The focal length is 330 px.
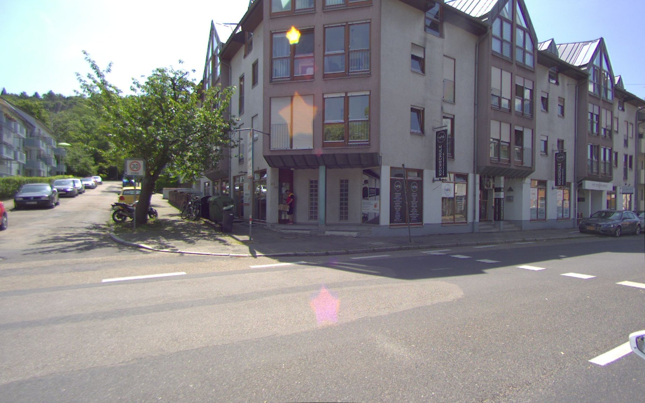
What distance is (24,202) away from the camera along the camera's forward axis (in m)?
18.5

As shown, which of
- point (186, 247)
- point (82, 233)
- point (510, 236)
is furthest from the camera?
point (510, 236)

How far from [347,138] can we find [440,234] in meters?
6.09

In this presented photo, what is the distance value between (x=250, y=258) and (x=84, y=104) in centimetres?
814

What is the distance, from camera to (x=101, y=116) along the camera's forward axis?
44.2ft

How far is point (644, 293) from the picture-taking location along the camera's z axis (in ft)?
18.5

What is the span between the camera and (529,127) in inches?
792

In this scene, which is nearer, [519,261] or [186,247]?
[519,261]

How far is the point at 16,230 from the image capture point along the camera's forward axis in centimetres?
1184

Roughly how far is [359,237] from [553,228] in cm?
1371

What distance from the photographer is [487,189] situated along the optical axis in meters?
20.8

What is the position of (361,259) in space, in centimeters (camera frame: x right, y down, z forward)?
(96, 140, 875)

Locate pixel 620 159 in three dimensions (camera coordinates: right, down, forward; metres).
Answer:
(26.72, -3.91, 29.88)

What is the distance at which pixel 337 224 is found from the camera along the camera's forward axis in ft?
47.9

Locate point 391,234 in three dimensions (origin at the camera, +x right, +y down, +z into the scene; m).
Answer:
(2.92, 1.30, 14.49)

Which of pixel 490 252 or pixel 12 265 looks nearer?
pixel 12 265

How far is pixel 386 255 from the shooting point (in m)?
9.81

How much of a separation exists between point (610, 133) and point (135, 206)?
35875 mm

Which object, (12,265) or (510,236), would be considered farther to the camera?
(510,236)

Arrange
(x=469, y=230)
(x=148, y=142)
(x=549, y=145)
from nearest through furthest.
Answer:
(x=148, y=142), (x=469, y=230), (x=549, y=145)

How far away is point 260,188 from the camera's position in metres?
18.7

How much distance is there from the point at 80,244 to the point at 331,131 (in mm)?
10679

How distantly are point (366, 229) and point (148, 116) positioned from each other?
397 inches
